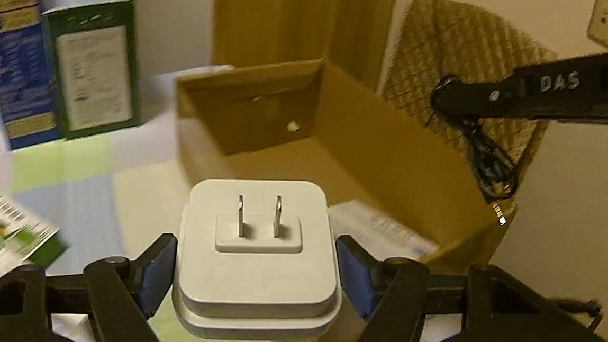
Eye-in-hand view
If someone looks at this photo as it is, which side, right or left, should they search for the green carton at 92,52?
left
If this photo were printed and then turned round through a half circle, which side would the small green-and-white box at 18,237 be on, right or left?
right
